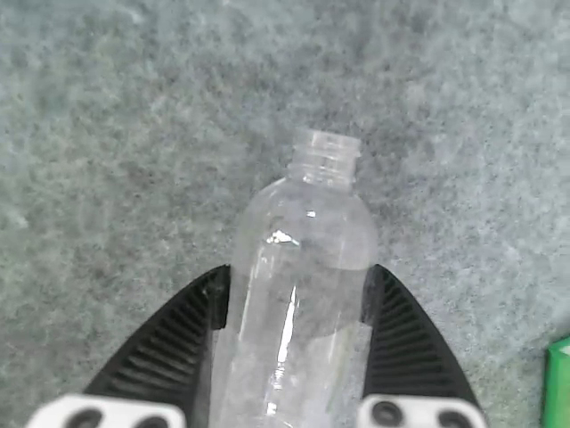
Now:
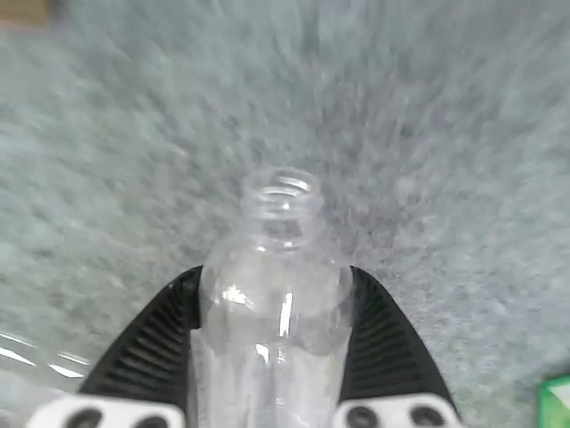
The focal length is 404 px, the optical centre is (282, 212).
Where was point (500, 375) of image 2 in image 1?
[507, 341]
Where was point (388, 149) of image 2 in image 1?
[398, 45]
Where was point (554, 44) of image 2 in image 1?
out of view
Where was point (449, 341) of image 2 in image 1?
[456, 300]
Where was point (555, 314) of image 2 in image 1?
[561, 261]
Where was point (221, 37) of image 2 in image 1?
out of view
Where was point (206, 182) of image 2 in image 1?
[170, 71]
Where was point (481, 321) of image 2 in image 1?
[490, 272]
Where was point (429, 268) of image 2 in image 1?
[438, 204]
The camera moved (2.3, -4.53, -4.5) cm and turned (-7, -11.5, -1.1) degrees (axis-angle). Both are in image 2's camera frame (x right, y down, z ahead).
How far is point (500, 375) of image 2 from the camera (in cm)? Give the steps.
In image 1: (507, 341)
Lens distortion: small
With the camera's turn undone = (507, 341) rotated by (7, 11.5, 1.1) degrees = (615, 308)
Shift in x = 615 - 500 = 115 px
Pixels from centre = 615 - 282 = 333 px
Depth = (focal length × move right - pixels from centre × move ahead) / shift = (404 × 2.3 - 333 × (-4.5)) / 115 = (929.2 - (-1498.5)) / 115 = 2427.7 / 115 = 21.1 cm
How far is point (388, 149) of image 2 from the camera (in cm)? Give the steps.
In image 1: (398, 45)
Lens distortion: small
With the camera's turn undone = (398, 45) rotated by (7, 11.5, 1.1) degrees = (508, -31)
Shift in y = -31 - 149 = -180 px
Pixels from centre = -31 - 212 = -243 px
Depth = (focal length × move down - pixels from centre × move ahead) / shift = (404 × (-4.53) - (-243) × (-4.5)) / (-180) = (-1830.12 - 1093.5) / (-180) = -2923.62 / (-180) = 16.2 cm
